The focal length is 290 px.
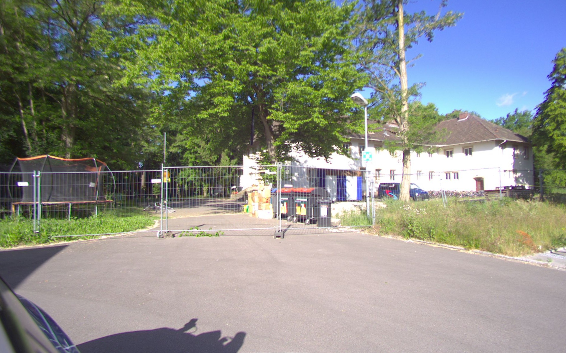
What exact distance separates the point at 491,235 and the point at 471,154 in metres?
43.5

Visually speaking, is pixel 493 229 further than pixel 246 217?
No

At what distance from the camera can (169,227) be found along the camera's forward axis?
11.8 metres

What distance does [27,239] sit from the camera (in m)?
7.91

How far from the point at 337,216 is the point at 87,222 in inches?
382

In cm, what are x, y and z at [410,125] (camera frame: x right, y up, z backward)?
(826, 306, -1844)

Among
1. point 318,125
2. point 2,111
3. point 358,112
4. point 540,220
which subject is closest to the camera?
point 540,220

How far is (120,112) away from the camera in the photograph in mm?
24591

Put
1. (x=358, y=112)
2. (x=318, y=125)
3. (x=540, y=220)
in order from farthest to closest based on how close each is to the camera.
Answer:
(x=358, y=112)
(x=318, y=125)
(x=540, y=220)

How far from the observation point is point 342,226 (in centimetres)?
1090

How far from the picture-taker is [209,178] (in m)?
40.0

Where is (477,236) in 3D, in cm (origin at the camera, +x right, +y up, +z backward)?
(473, -141, -699)

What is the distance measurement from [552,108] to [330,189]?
31.0m

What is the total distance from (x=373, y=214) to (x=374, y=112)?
29.7 ft

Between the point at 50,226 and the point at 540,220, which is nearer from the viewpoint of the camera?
the point at 540,220

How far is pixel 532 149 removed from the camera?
4247 centimetres

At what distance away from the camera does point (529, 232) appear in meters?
6.55

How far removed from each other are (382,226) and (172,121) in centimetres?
1560

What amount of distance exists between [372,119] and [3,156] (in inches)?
1034

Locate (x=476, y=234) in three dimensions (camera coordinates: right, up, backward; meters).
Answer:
(4.91, -1.42, -7.29)

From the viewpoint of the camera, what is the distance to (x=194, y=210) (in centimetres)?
2361

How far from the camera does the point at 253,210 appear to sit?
14756 millimetres

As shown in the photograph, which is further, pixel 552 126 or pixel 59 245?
pixel 552 126
